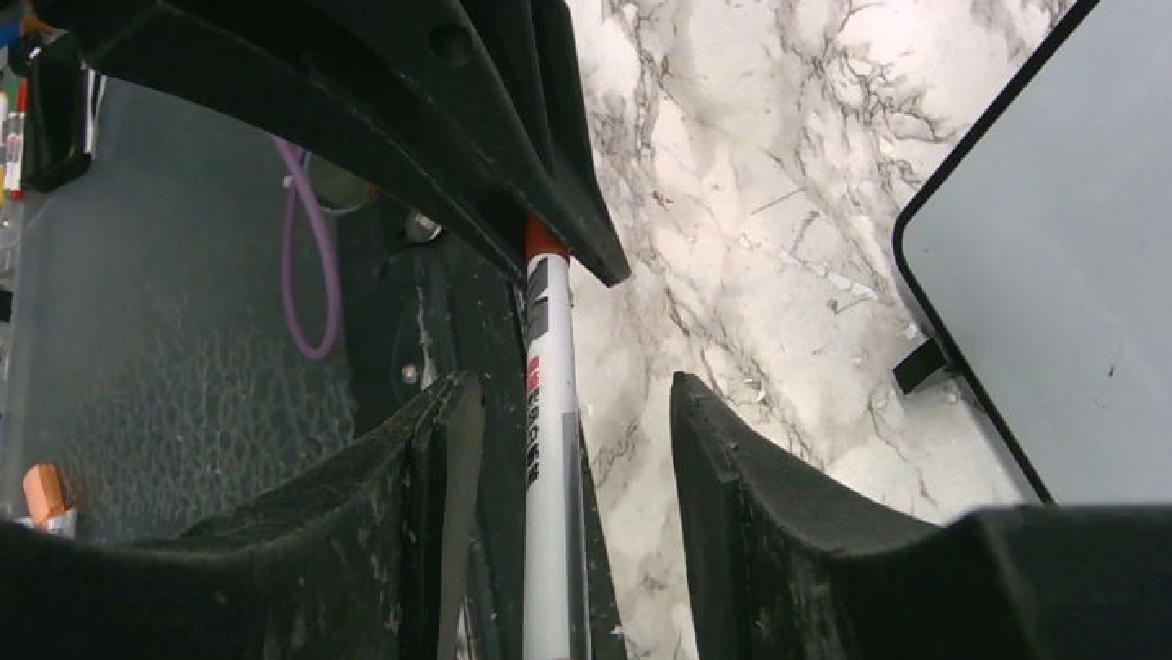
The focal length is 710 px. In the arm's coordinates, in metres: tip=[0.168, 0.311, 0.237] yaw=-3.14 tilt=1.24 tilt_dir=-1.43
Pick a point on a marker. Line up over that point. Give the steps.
Marker: at (554, 526)
Where the gripper would land: (575, 385)
Error right in the image ~ 0.004 m
Error up in the image ~ -0.028 m
Image right, in the arm's axes = (cos(yaw), sin(yaw)) = (cos(-3.14), sin(-3.14)) = (-1.000, -0.002)
Image up, in the arm's axes = (-sin(yaw), cos(yaw)) = (0.002, -1.000)
Move = error right * image right + error up * image up = 0.004 * (-1.000, -0.002) + (-0.028) * (0.002, -1.000) = (-0.004, 0.028) m
New position = tip + move = (0.168, 0.311) + (-0.004, 0.028) = (0.164, 0.339) m
Distance to move = sqrt((-0.004)**2 + 0.028**2) = 0.028 m
Lined up before moving (within 0.02 m)? 0.028 >= 0.02, so no
